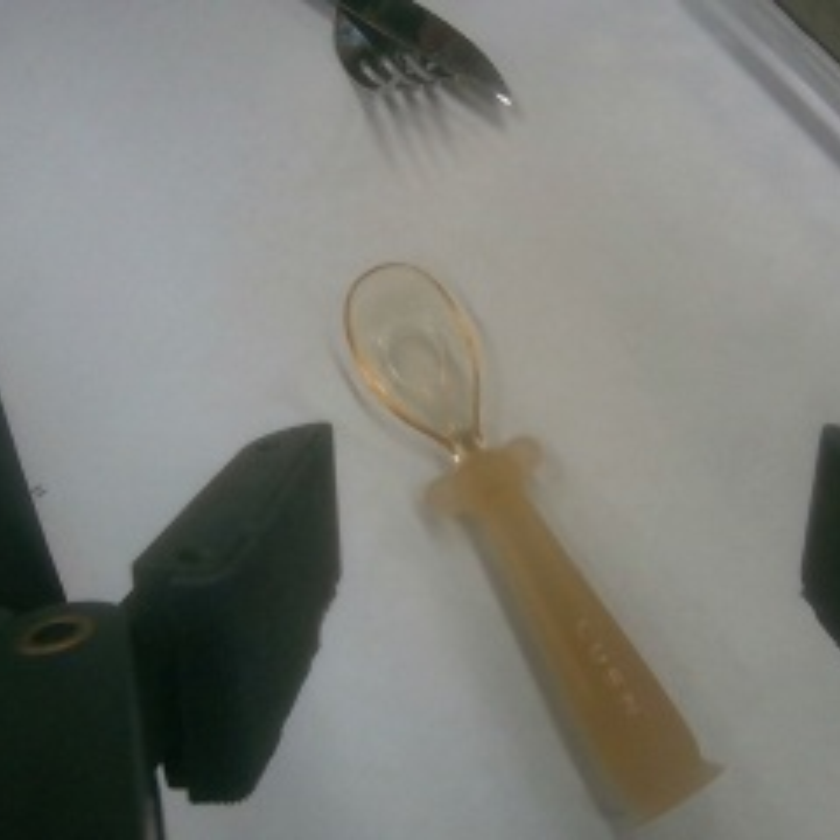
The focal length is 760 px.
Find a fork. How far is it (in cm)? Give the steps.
Position in the image: (397, 43)
Edge pixels: (335, 39), (482, 55)
Apparent size = √((482 − 335)² + (55 − 39)²) = 148 px
Physical size ≈ 4.7 cm
Distance from the camera = focal length × physical size / apparent size = 760 × 4.7 / 148 = 24.1 cm
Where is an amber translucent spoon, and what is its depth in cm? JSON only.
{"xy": [407, 327], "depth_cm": 19.3}
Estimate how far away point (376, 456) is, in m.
0.178
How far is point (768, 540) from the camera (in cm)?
17.0
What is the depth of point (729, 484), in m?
0.175
